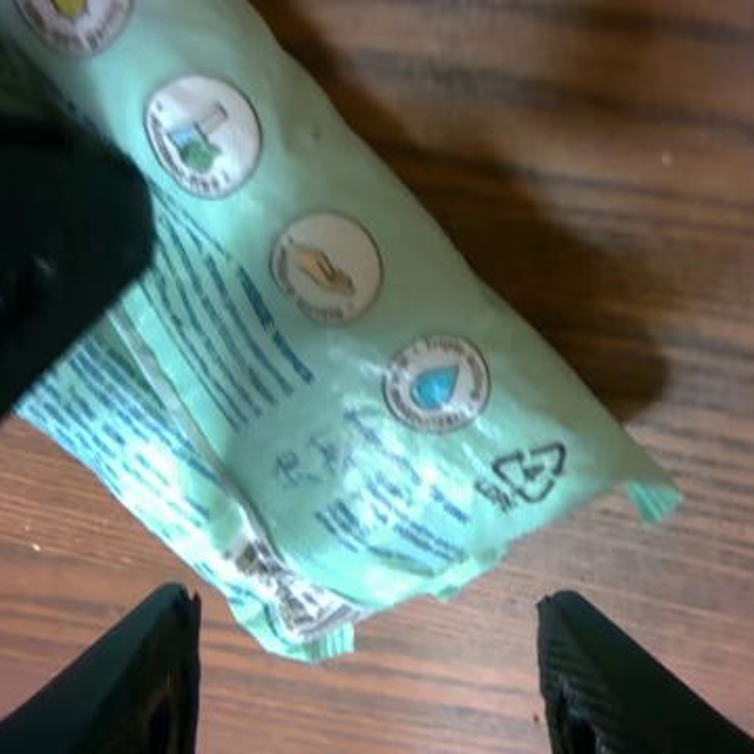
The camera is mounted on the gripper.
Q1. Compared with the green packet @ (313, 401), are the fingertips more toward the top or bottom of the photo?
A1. Bottom.

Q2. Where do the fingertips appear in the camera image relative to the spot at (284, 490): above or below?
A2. Below.

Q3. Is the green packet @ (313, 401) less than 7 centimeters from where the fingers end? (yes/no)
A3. Yes.

